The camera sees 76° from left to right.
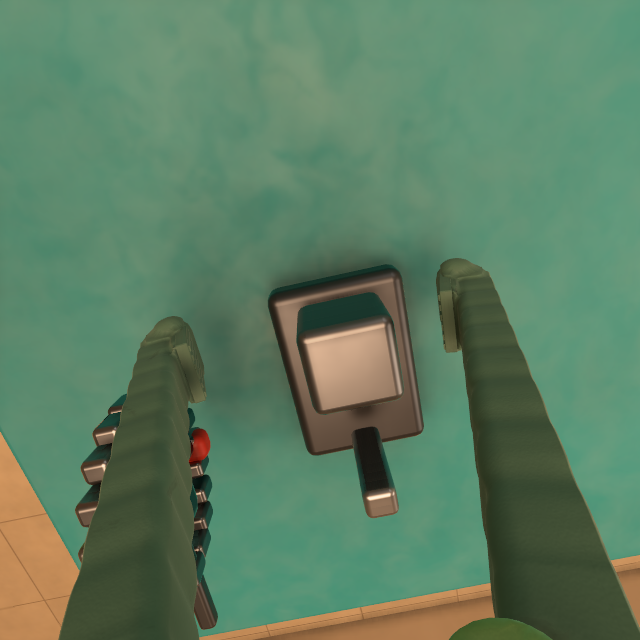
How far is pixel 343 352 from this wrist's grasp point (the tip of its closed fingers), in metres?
0.039

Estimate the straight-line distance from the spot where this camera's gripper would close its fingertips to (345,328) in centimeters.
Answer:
3.8

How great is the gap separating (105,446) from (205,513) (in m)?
0.098

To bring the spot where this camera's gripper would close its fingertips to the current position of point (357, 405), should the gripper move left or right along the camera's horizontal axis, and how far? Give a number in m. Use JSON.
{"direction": "right", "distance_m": 0.022}

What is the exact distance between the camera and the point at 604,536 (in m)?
0.373

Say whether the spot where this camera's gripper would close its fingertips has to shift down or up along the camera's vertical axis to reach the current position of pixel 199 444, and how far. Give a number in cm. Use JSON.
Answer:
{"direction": "down", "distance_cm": 7.6}

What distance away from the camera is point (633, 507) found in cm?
36.2

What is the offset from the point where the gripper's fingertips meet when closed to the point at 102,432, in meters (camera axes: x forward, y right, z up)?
(-0.061, -0.091, -0.048)

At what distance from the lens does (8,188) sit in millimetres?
256

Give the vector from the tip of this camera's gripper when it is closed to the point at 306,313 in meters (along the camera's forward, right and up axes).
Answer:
(-0.009, -0.005, 0.004)

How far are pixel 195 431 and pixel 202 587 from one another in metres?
0.085

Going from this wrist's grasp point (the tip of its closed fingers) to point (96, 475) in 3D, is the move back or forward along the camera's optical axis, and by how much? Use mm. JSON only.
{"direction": "back", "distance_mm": 72}

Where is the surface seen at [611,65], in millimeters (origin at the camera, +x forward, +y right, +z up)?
(245, 176, 154)

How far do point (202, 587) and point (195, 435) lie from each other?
0.268ft

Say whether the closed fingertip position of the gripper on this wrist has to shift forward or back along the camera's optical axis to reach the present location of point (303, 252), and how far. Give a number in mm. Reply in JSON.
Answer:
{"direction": "forward", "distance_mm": 42}

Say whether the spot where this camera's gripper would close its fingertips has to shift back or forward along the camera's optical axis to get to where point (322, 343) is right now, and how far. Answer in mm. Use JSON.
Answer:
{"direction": "back", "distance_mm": 35}

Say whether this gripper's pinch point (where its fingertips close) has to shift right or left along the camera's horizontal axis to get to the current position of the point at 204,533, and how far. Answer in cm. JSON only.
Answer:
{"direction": "left", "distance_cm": 6.6}

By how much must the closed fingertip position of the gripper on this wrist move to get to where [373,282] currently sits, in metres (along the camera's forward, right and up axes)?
(0.023, 0.036, 0.024)

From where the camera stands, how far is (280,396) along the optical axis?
0.312 m

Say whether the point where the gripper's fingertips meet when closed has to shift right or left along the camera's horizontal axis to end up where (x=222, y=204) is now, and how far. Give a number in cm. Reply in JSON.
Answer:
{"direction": "left", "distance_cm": 6.1}
